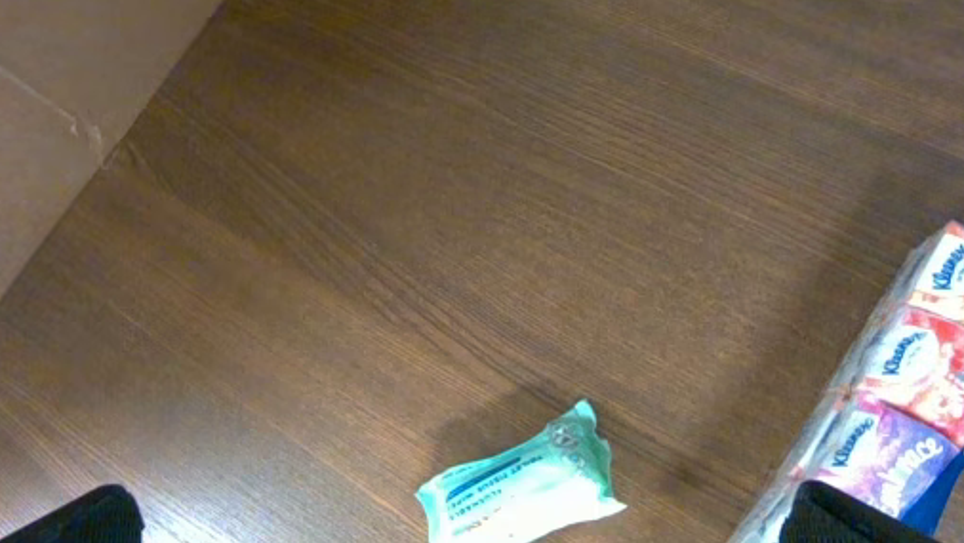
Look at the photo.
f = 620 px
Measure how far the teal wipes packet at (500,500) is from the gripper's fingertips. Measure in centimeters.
26.0 cm.
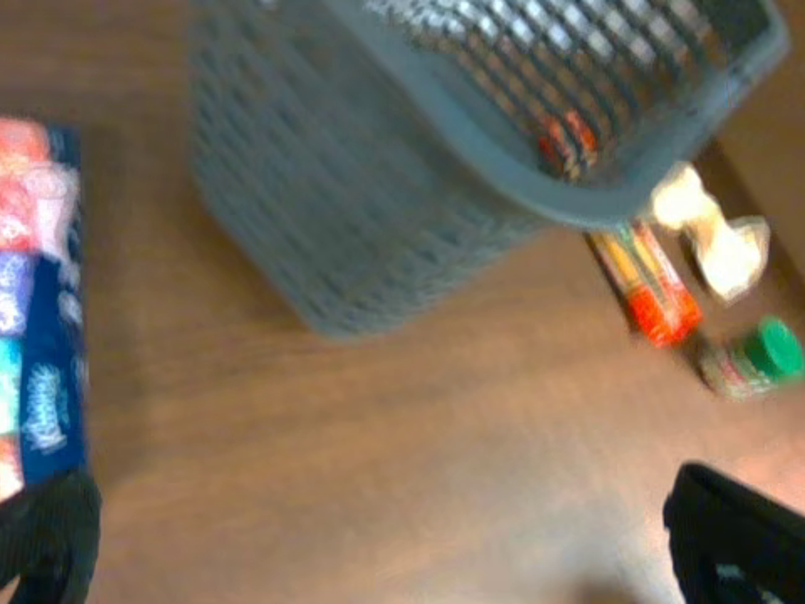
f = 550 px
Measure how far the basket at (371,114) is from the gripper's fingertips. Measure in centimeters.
18.2 cm.
